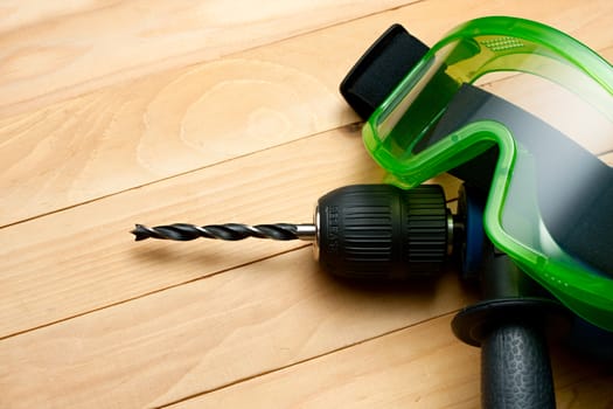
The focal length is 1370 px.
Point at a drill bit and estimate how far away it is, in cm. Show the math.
Pixel: (224, 230)
Edge pixels: (133, 233), (315, 230)
Size in the image = √((315 - 133)² + (233 - 230)²) = 182 px
Actual size ≈ 8.6 cm
Depth = focal length · actual size / size in the image = 1370 · 8.6 / 182 = 64.7 cm
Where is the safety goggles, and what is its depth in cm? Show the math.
Pixel: (515, 147)
Edge pixels: (443, 40), (611, 330)
Size in the image = √((611 - 443)² + (330 - 40)²) = 335 px
Actual size ≈ 14.7 cm
Depth = focal length · actual size / size in the image = 1370 · 14.7 / 335 = 60.1 cm
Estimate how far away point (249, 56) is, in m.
0.689
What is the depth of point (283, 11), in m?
0.696
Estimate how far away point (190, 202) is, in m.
0.665
